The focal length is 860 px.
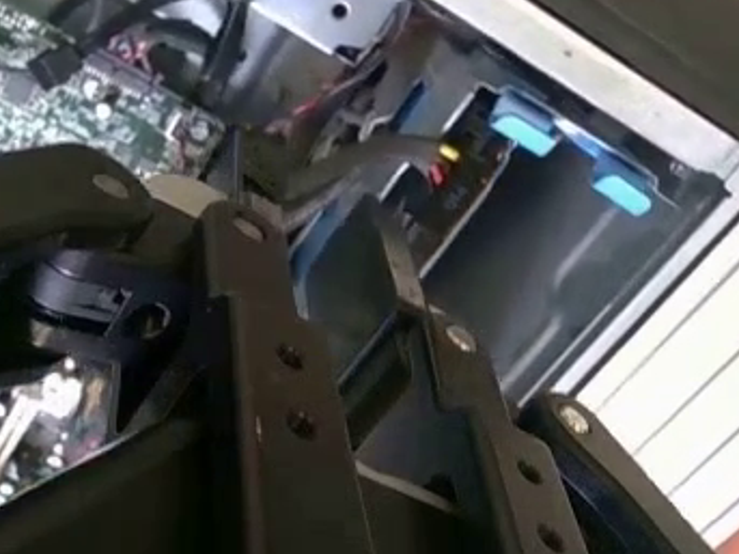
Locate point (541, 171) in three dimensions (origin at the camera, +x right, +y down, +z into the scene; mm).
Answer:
(61, -38, 311)

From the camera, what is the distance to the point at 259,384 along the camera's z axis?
84 millimetres

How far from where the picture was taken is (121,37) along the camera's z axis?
0.318 metres

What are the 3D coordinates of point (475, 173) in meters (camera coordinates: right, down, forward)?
(0.026, -0.026, 0.219)

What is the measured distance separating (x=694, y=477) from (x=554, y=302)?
28.9 centimetres

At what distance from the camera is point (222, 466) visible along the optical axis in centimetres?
7.7

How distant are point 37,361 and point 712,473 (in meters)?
0.481

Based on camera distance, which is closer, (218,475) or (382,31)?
(218,475)

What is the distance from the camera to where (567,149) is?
302 millimetres

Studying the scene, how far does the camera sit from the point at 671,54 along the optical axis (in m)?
0.199

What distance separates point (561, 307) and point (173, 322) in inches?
7.08

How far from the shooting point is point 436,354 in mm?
116

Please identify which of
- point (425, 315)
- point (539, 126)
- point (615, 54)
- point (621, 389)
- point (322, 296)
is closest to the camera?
point (425, 315)

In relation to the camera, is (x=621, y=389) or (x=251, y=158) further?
(x=621, y=389)

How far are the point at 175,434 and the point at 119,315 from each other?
2.6 cm

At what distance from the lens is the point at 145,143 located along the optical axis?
0.347 metres

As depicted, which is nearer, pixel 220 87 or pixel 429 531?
pixel 429 531

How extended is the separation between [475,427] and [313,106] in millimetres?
195

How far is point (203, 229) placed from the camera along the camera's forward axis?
4.23 inches

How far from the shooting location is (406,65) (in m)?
0.262

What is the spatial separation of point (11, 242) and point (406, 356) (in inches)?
2.21

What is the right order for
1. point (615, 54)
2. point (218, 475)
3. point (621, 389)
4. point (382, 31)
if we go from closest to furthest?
1. point (218, 475)
2. point (615, 54)
3. point (382, 31)
4. point (621, 389)

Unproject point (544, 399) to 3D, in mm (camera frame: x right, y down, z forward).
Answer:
(23, 16, 119)
